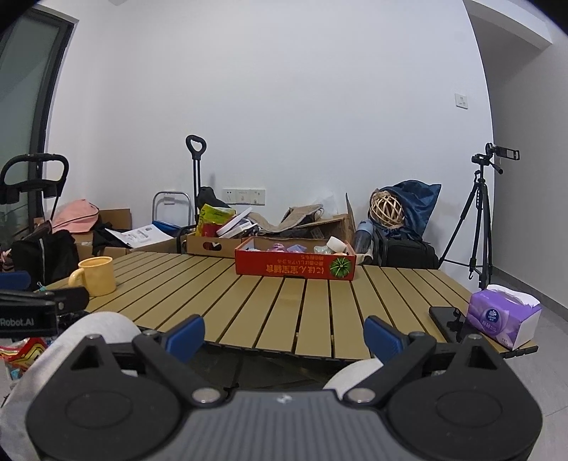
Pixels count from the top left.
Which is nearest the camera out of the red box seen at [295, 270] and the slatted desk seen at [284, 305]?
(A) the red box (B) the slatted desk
B
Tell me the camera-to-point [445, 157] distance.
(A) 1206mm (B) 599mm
A
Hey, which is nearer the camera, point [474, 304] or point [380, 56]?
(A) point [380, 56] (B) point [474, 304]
B
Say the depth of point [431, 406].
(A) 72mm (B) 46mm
B
